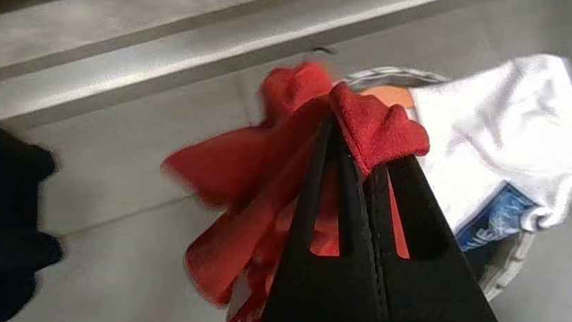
- the spot at pixel 130,207 depth: 94 cm
- Euclidean distance the spot at pixel 151,229 to the spot at pixel 566,152: 74 cm
- spatial distance the spot at pixel 267,49 to the spot at pixel 177,285: 50 cm
